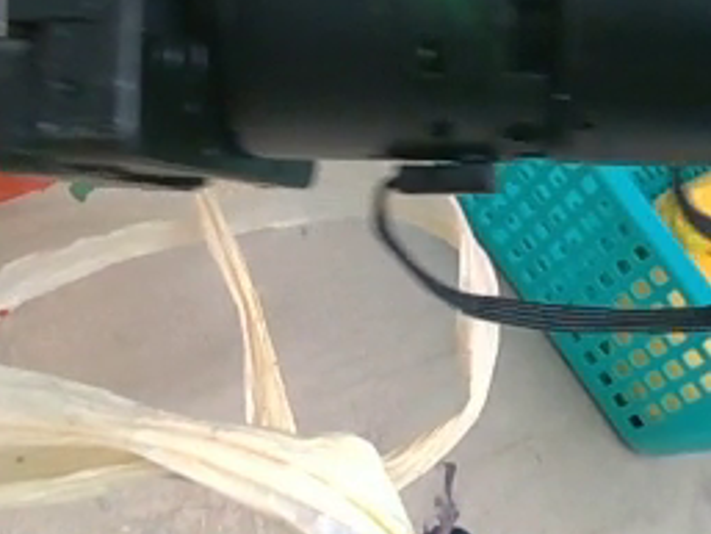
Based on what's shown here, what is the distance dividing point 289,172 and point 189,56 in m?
0.05

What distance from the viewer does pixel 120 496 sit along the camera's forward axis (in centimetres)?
35.2

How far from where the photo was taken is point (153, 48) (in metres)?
0.15

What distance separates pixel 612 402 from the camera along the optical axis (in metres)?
0.44

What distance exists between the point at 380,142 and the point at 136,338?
226 mm

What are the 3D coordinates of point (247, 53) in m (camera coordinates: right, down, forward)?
(-0.017, -0.033, 0.168)

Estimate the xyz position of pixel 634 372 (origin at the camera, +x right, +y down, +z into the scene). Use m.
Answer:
(0.110, 0.041, 0.423)

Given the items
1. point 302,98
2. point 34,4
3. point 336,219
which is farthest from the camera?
point 336,219

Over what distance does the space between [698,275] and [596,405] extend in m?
0.11

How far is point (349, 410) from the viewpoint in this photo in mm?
408

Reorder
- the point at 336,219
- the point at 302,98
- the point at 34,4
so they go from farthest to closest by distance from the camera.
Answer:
the point at 336,219, the point at 302,98, the point at 34,4

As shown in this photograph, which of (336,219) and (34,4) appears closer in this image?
(34,4)

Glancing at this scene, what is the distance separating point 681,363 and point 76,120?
30.2 centimetres

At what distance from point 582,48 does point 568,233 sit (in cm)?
26.5

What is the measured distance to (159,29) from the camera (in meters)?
0.15

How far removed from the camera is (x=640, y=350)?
16.30 inches

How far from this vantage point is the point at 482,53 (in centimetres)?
16.0

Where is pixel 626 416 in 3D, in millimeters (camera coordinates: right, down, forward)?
(111, 61, 442)

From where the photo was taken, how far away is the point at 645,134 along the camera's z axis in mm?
163

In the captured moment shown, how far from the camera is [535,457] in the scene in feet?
1.44

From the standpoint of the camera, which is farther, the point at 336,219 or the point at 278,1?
the point at 336,219

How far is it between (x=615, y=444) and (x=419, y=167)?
31.2 cm
